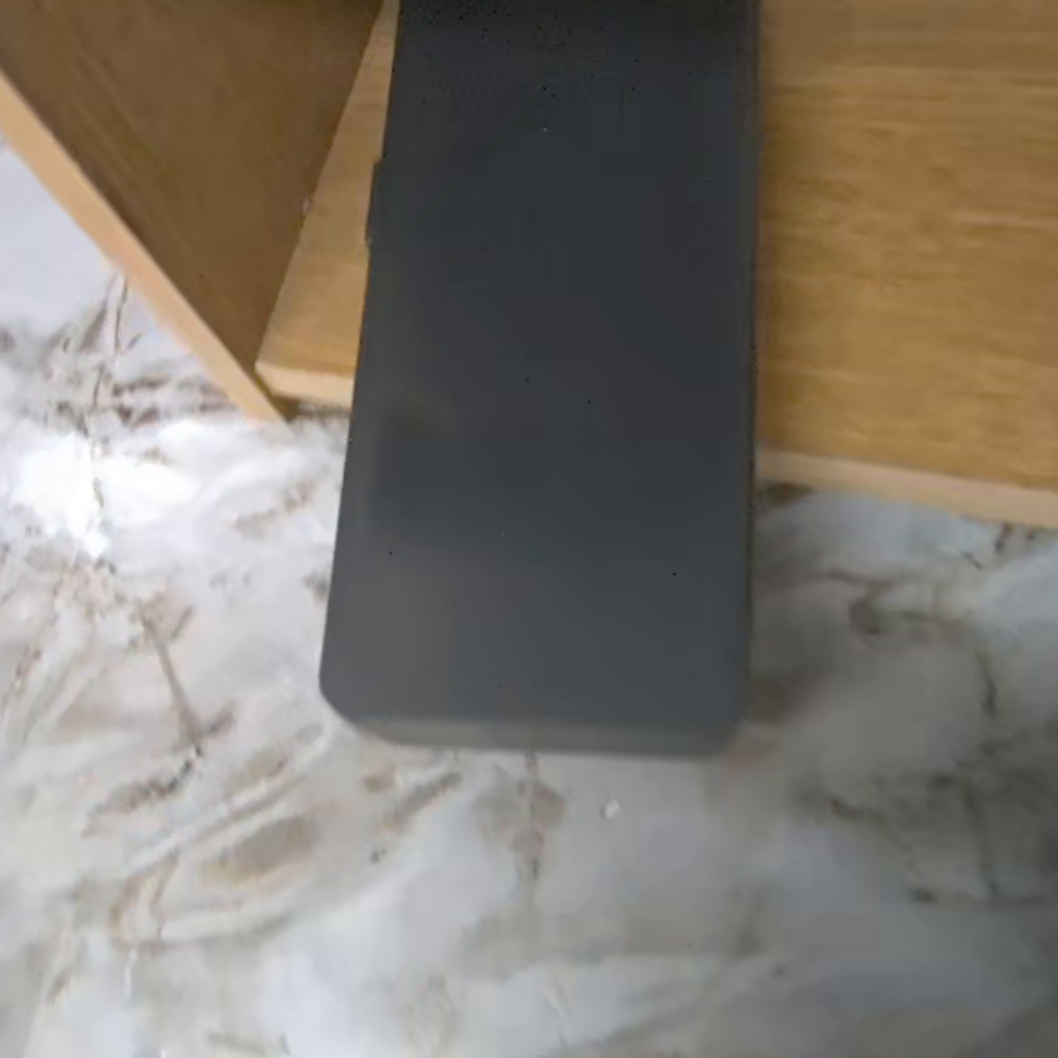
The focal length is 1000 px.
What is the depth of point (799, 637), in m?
0.192
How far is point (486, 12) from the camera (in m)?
0.192
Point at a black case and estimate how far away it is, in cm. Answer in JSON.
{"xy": [535, 617], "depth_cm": 16.0}
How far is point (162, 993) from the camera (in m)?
0.211
